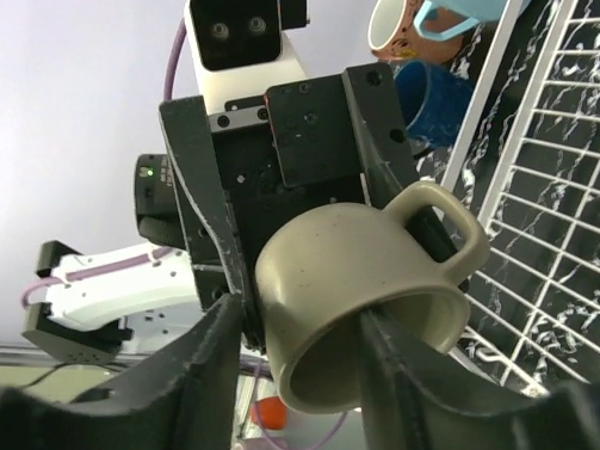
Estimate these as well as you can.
Depth check: which is nearer the camera, point (0, 124) or point (164, 401)?
Answer:
point (164, 401)
Is point (33, 380) farther from the camera than point (308, 341)?
Answer:
yep
How far back from the lens is point (123, 165) in cm?
Answer:
76.1
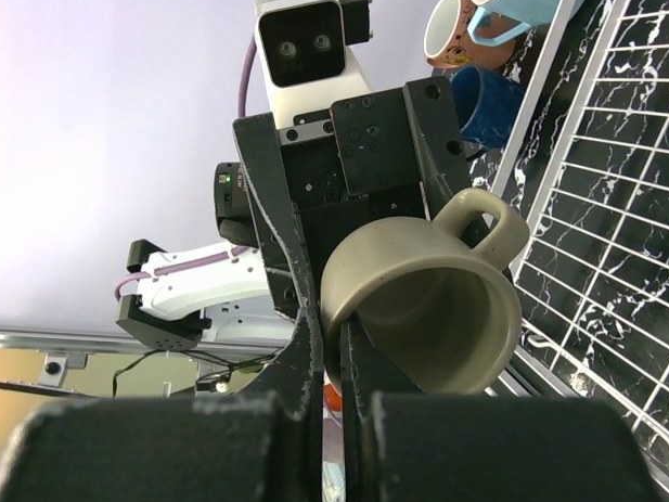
Depth check: which is nearer the camera, point (497, 303) or point (552, 333)?
Answer:
point (497, 303)
Is point (290, 308) farther from the camera than point (103, 387)?
Answer:
nope
How far back from the lens is point (17, 156) in cm?
Answer:
68.9
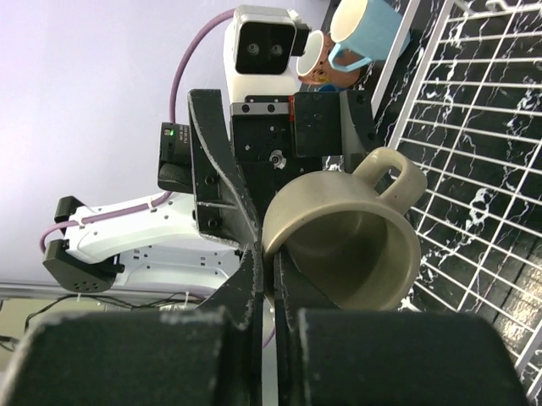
Depth check: which is nearer the camera, point (317, 19) or point (510, 361)?
Answer:
point (510, 361)
Is point (356, 115) farther from the camera than point (178, 33)?
Answer:
nope
How far back from the lens is point (329, 126) in cm?
Answer:
25.9
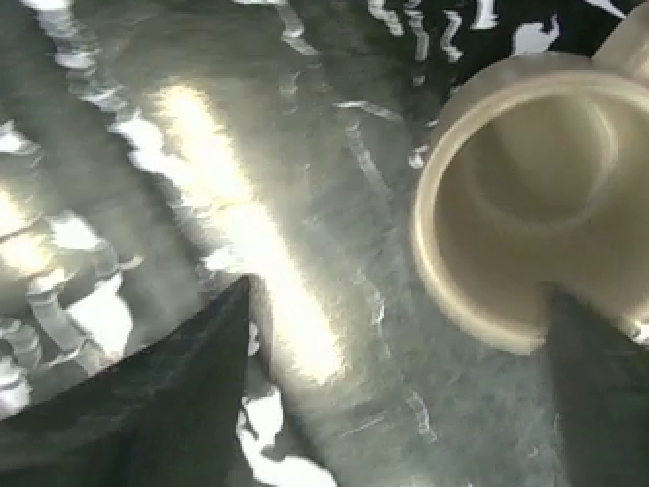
How far back from the lens is point (195, 84) in cm?
Answer:
22.0
